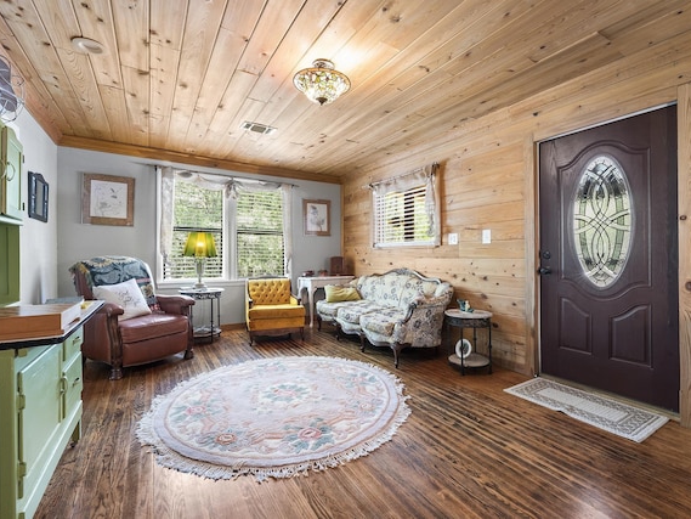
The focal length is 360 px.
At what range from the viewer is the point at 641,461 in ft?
5.99

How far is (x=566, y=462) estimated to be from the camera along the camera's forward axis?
6.04ft

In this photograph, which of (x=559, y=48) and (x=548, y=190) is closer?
(x=559, y=48)

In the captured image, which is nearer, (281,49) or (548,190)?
(281,49)

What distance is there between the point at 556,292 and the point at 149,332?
12.2ft

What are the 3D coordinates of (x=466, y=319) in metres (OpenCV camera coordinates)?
(1.11, 0.54, 3.19)

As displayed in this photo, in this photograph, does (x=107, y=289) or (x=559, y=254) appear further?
(x=107, y=289)

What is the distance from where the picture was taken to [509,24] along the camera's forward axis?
2.07 m

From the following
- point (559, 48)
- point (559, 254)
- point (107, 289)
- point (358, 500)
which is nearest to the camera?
point (358, 500)

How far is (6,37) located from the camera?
7.47ft

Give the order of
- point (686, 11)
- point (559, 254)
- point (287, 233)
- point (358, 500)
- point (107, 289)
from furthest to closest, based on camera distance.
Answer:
point (287, 233), point (107, 289), point (559, 254), point (686, 11), point (358, 500)

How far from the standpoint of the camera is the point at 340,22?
208 cm

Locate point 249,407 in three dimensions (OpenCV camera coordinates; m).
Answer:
(-0.69, 1.07, 2.58)

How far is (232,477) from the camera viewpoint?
1794mm

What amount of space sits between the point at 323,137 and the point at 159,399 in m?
3.07

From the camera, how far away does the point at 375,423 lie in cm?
232

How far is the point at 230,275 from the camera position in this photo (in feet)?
17.3

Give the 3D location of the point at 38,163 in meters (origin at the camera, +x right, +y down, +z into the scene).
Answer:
(-2.98, -0.93, 3.54)

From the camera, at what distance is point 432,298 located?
362cm

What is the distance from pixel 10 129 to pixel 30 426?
140 centimetres

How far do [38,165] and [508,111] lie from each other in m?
4.53

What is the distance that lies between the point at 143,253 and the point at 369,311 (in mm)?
3066

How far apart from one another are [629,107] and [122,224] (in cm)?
533
